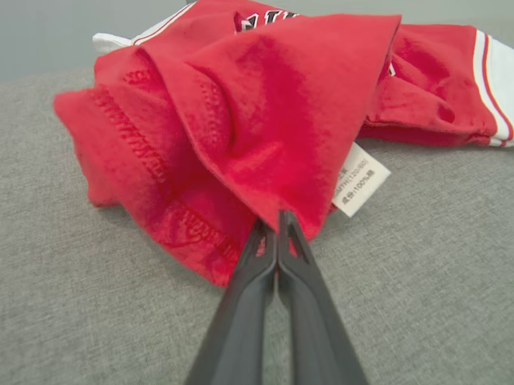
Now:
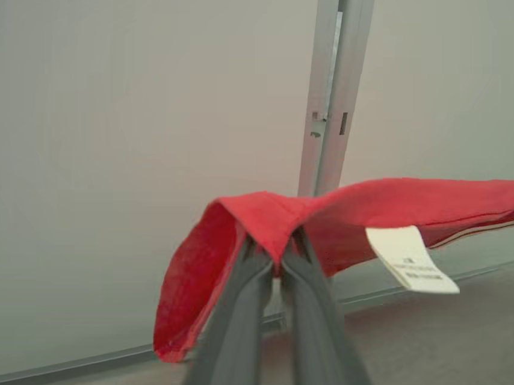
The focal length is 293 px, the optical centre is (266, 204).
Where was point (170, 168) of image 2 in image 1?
out of view
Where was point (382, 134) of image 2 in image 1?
out of view
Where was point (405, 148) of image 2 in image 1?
out of view
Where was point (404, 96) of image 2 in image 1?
out of view
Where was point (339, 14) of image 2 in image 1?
out of view
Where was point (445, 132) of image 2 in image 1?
out of view
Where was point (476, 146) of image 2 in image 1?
out of view
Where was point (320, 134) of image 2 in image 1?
out of view
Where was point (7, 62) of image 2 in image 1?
out of view
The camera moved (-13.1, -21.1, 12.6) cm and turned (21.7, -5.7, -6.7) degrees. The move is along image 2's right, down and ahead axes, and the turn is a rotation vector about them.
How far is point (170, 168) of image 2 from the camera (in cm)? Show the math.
Match in image 1: out of view, so can't triangulate
Estimated depth ~ 39.3 cm
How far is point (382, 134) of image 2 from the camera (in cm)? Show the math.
Match in image 1: out of view, so can't triangulate
Estimated depth ~ 46.3 cm
